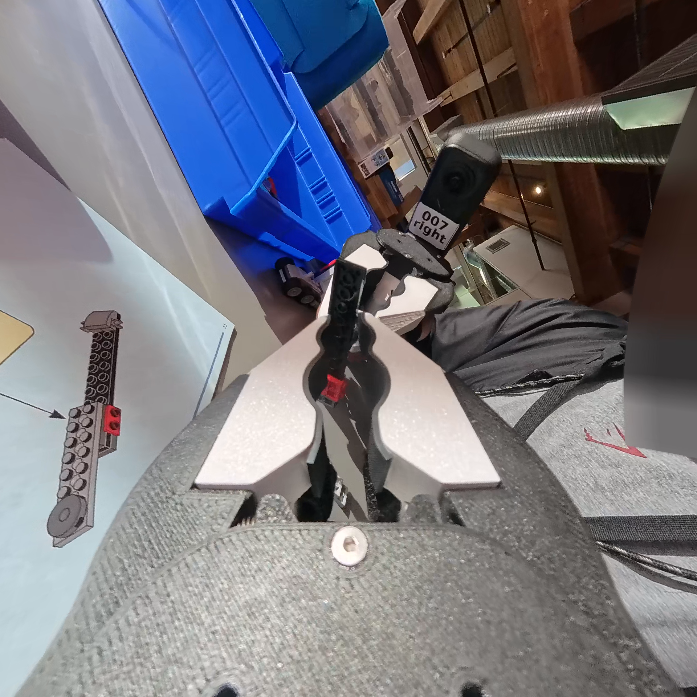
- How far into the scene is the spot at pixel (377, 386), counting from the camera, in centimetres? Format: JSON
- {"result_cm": 11.0}
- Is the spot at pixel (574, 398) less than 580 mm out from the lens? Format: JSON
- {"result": true}
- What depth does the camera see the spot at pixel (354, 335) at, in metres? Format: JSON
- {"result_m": 0.147}
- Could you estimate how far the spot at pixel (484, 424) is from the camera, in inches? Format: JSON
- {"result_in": 3.1}
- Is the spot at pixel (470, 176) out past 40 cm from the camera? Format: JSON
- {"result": false}
